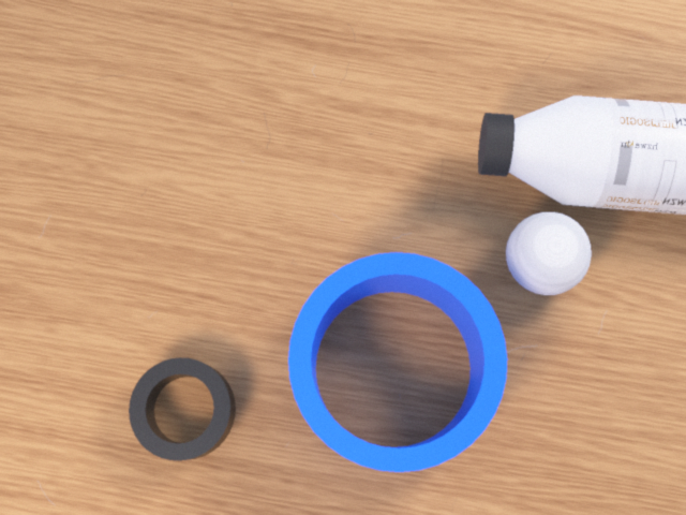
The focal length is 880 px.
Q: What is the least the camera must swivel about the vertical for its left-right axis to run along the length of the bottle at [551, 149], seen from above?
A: 5 degrees
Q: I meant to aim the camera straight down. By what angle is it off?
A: 12 degrees
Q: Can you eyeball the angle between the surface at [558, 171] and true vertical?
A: 39 degrees
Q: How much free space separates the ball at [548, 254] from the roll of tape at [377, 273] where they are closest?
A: 2.4 centimetres
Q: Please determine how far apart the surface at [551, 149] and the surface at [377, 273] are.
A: 10.0 centimetres
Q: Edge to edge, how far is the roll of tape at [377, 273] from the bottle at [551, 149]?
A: 5.3 centimetres
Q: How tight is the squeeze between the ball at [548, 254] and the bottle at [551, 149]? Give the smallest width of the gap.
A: 0.6 centimetres
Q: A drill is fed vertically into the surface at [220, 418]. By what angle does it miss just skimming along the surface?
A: 90 degrees
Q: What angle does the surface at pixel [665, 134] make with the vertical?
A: 86 degrees
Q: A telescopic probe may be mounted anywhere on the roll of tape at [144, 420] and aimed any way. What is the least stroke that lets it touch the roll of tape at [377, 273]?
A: 3.1 centimetres
